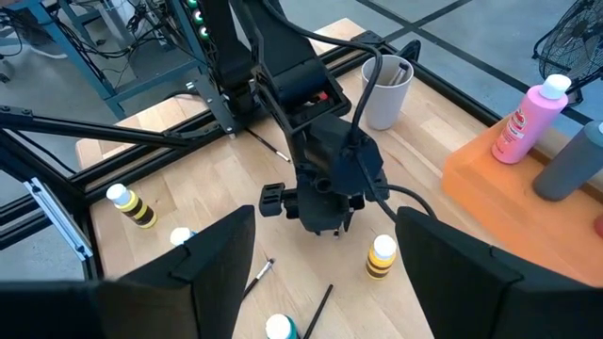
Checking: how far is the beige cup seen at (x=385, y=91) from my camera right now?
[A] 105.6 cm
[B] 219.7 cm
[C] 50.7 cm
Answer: [C] 50.7 cm
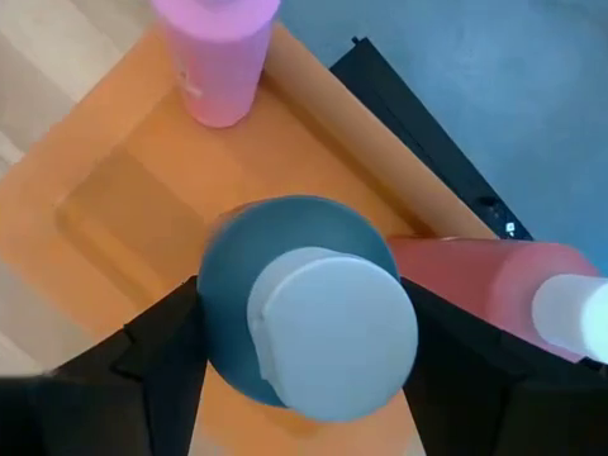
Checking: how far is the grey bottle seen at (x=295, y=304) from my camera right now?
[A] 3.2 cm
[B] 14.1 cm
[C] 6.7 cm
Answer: [C] 6.7 cm
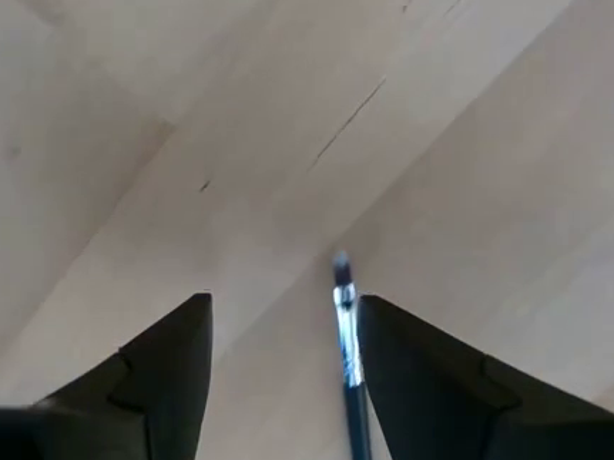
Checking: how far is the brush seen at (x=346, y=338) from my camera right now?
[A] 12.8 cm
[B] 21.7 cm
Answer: [A] 12.8 cm
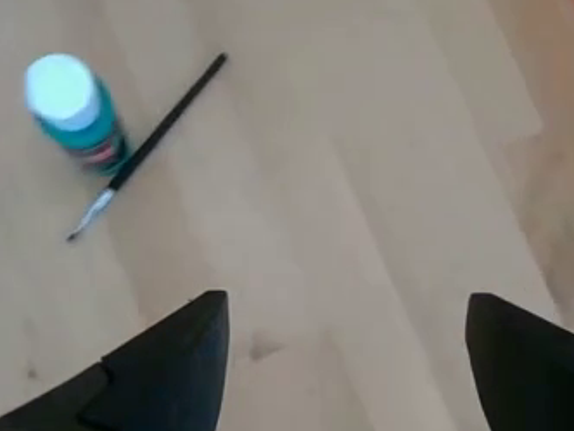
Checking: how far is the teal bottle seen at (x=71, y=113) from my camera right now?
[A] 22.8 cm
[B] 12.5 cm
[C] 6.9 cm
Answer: [A] 22.8 cm
